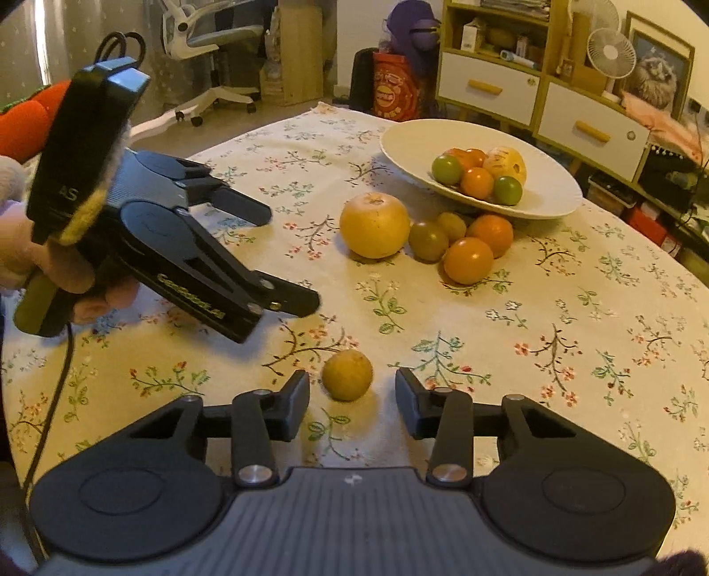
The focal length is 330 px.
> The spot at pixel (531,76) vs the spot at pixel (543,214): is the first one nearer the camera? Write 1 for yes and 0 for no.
0
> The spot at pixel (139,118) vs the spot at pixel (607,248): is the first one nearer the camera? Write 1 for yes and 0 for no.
0
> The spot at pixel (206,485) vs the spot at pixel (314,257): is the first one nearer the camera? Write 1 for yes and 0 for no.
1
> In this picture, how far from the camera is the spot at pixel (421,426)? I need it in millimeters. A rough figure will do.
95 mm
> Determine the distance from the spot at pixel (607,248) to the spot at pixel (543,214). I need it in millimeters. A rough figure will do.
119 mm
